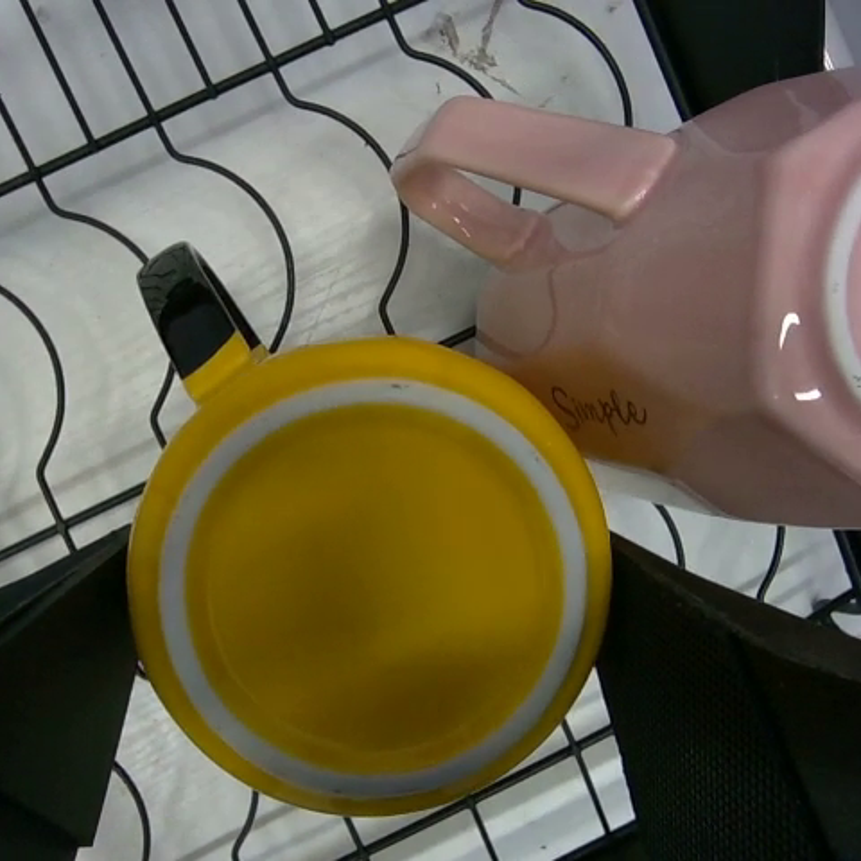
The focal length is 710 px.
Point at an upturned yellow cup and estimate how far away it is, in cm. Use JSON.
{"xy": [370, 573], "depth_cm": 11.5}
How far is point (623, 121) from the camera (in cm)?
21.5
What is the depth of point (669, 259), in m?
0.106
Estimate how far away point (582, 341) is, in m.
0.127
